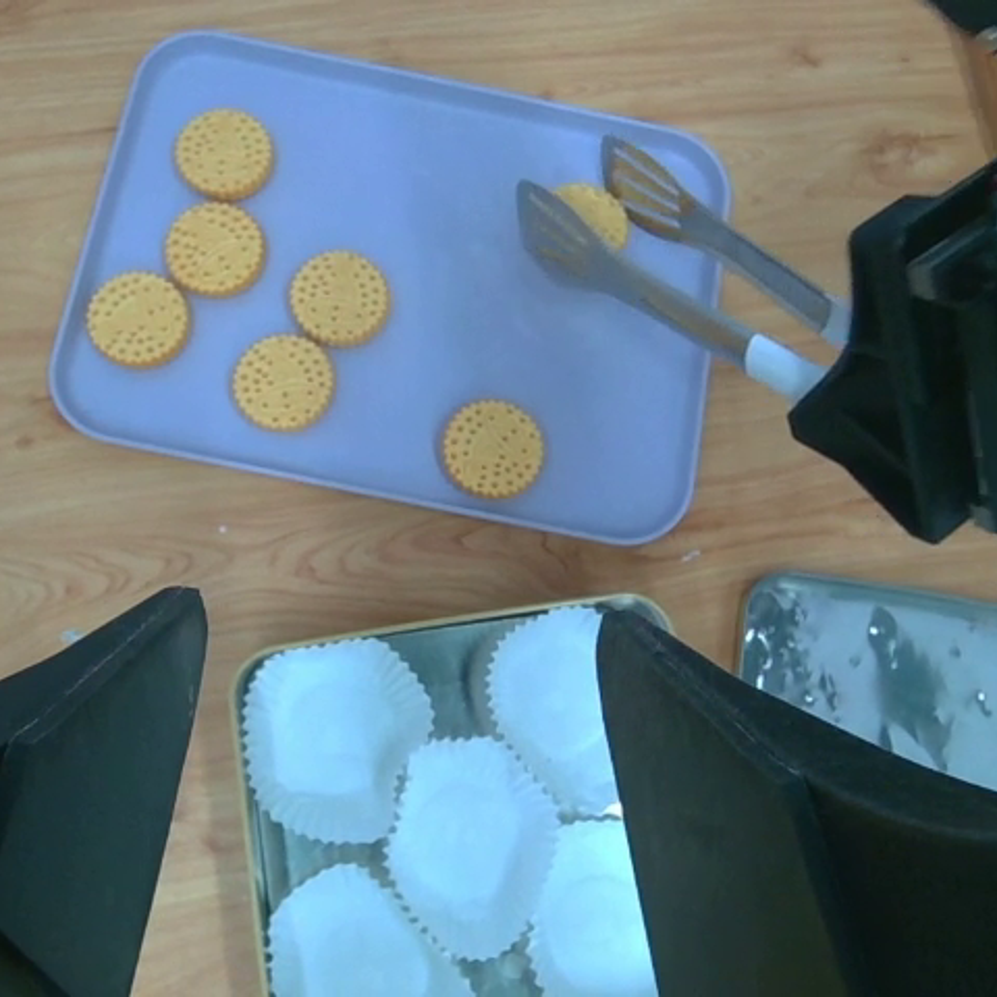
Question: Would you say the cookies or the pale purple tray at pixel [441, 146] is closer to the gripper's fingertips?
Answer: The cookies.

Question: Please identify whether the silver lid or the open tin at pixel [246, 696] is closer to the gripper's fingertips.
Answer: The open tin.

